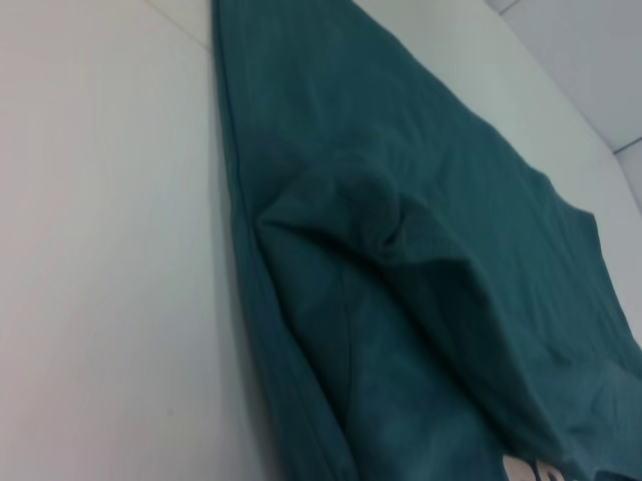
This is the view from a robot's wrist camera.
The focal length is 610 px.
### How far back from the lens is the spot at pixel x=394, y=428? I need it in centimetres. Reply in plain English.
The estimated depth of the spot at pixel x=394, y=428 from the camera is 24.1 cm.

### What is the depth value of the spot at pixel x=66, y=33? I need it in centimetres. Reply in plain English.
In camera coordinates, the spot at pixel x=66, y=33 has a depth of 22.6 cm.

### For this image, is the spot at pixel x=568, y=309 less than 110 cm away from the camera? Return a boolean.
True

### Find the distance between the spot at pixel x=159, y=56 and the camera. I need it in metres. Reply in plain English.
The distance from the camera to the spot at pixel x=159, y=56 is 0.260 m.

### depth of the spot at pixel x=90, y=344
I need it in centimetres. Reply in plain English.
The spot at pixel x=90, y=344 is at a depth of 17.6 cm.

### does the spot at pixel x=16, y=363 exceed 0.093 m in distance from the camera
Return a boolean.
True

